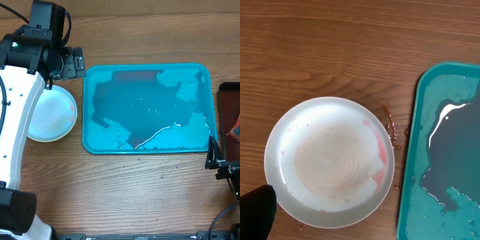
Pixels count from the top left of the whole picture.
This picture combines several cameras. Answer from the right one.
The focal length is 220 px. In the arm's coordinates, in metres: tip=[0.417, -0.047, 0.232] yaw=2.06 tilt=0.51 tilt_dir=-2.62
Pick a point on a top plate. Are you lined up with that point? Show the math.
Top plate: pixel (330, 160)
Where the gripper would land: (383, 152)
Gap right in the image ≈ -0.079 m
Gap up in the image ≈ -0.015 m
Image right, in the arm's axes = (cos(yaw), sin(yaw)) = (cos(2.06), sin(2.06)) = (-0.470, 0.883)
Image up, in the arm's axes = (-sin(yaw), cos(yaw)) = (-0.883, -0.470)
Move = gap right × image right + gap up × image up = -0.079 × (-0.470, 0.883) + (-0.015) × (-0.883, -0.470) = (0.050, -0.063) m
Goal = tip + move = (0.417, -0.047) + (0.050, -0.063) = (0.467, -0.110) m
Length of the move = √(0.050² + (-0.063)²) = 0.080 m
Lined up (within 0.02 m)? 0.080 ≥ 0.02, so no
